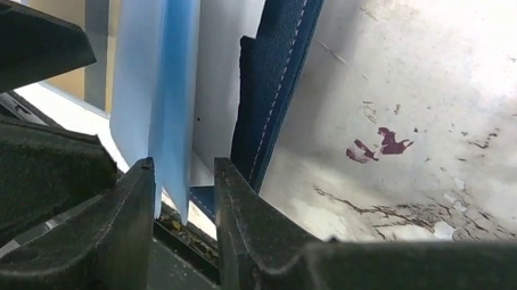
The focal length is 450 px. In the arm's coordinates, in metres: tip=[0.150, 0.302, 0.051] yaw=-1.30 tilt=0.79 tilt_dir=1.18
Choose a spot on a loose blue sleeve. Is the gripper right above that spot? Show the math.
Loose blue sleeve: pixel (157, 60)
Going straight down, the gripper lands at: (195, 159)
Offset right in the picture ≈ -0.016 m
Offset up in the picture ≈ 0.032 m
Picture right, in the arm's axes = (cos(yaw), sin(yaw)) = (cos(-1.30), sin(-1.30)) = (0.267, -0.964)
Picture up, in the arm's axes = (-sin(yaw), cos(yaw)) = (0.964, 0.267)
Move = offset right · picture right + offset up · picture up = -0.016 · (0.267, -0.964) + 0.032 · (0.964, 0.267) = (0.027, 0.024) m
Goal = tip + move = (0.150, 0.302) + (0.027, 0.024) = (0.177, 0.326) m
Length of the move = √(0.027² + 0.024²) = 0.036 m
Lined up (within 0.02 m)? 0.036 ≥ 0.02, so no
